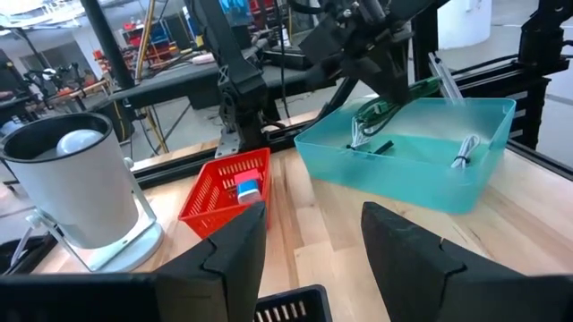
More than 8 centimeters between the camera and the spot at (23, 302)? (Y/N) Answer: N.
